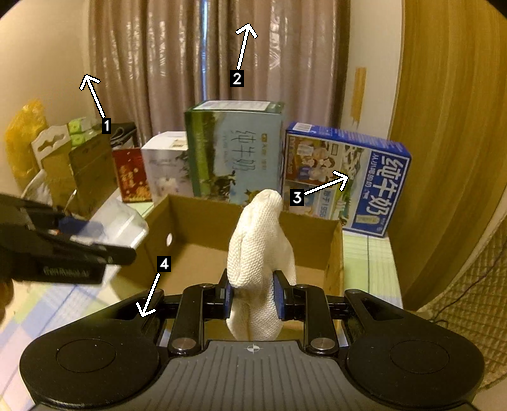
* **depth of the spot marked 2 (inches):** 39.7
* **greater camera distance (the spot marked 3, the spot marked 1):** spot marked 1
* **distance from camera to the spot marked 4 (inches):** 2.7
